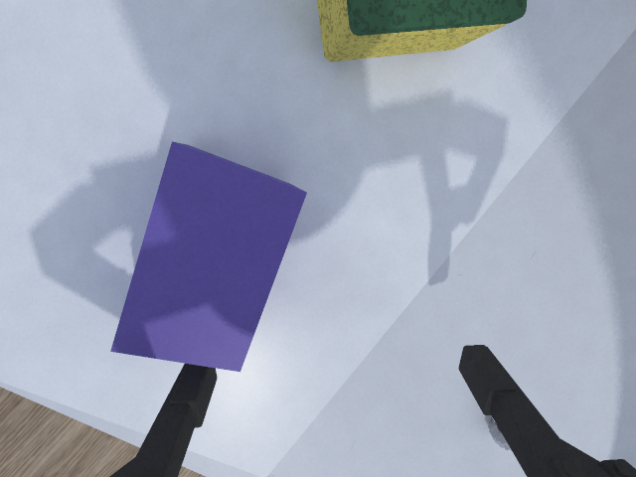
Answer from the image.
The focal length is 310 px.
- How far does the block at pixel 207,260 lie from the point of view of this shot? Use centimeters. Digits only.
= 9.8
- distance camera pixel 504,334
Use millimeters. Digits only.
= 188
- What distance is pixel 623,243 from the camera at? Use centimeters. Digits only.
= 19.4
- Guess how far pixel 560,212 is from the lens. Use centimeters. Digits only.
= 17.4
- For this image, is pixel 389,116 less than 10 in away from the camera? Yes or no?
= yes
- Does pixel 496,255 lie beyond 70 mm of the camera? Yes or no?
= yes
